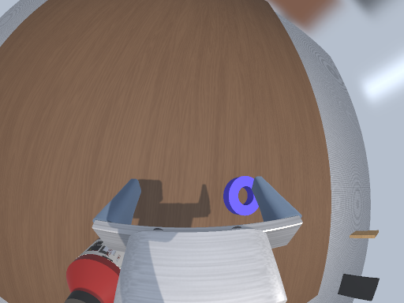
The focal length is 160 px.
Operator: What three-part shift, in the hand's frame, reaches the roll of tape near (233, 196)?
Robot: Right by 2.2 inches, down by 4.1 inches and forward by 3.6 inches
